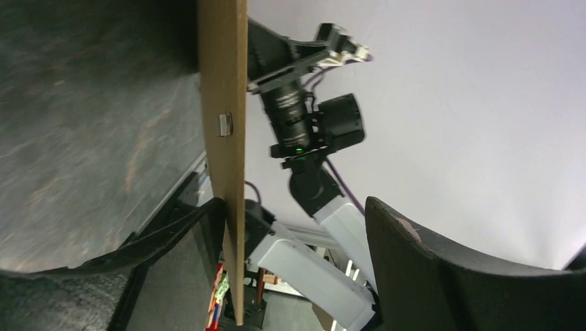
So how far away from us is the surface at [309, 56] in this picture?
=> 31.9 cm.
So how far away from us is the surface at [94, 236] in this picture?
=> 28.6 cm.
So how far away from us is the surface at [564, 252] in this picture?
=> 74.2 cm.
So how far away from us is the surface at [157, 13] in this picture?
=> 31.5 cm.
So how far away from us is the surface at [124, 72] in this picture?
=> 28.2 cm.
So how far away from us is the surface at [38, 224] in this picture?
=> 21.9 cm.
